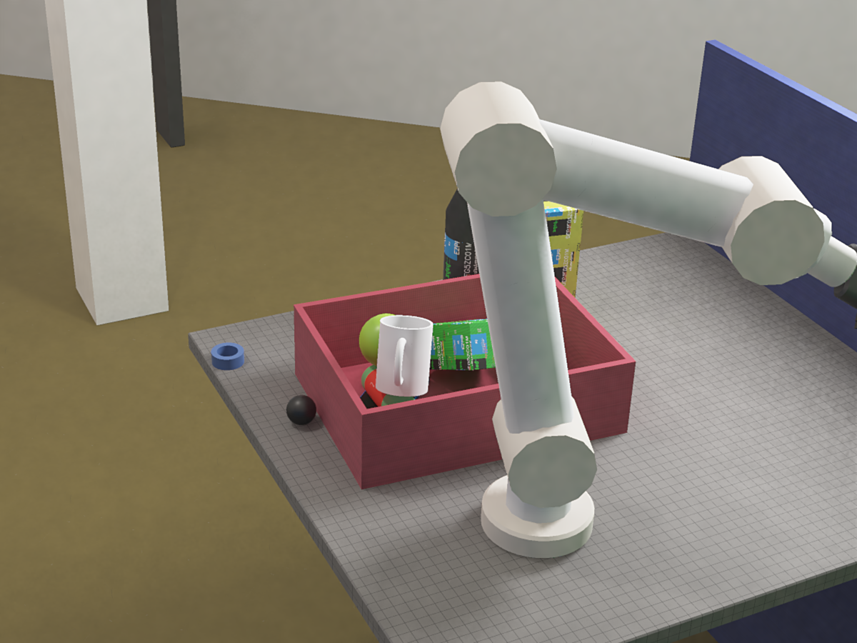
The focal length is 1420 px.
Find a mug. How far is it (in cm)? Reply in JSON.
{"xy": [403, 356], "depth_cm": 191.4}
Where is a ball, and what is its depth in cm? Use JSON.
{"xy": [301, 409], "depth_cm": 197.9}
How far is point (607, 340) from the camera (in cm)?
200.2
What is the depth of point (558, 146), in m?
1.531
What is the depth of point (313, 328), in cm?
200.3
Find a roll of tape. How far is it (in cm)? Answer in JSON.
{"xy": [227, 356], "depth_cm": 215.8}
